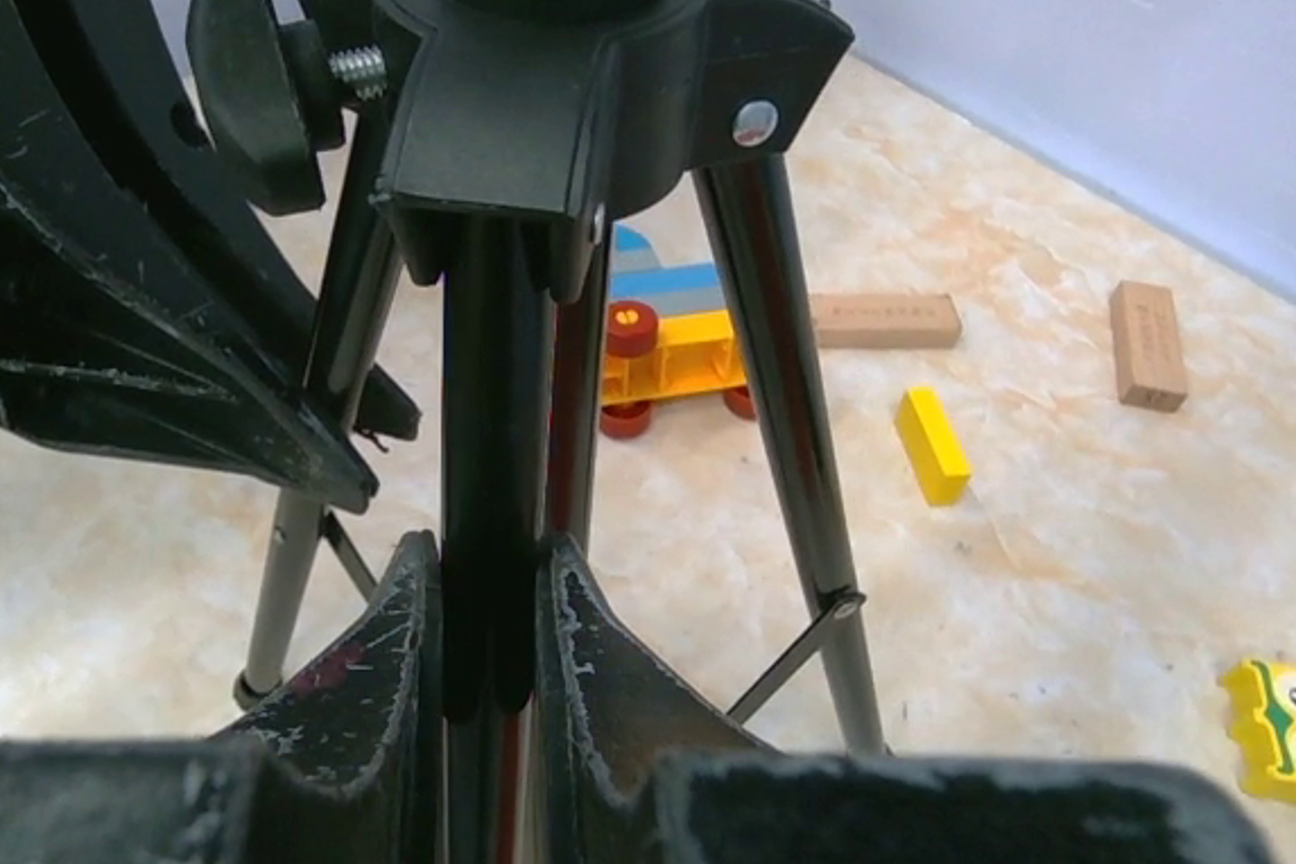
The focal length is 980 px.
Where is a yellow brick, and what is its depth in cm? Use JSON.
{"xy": [944, 471], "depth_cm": 41.9}
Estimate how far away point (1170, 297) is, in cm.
49.6
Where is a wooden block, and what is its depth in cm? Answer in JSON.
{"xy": [1150, 363], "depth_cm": 46.9}
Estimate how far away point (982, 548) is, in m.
0.422
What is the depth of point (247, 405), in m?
0.193
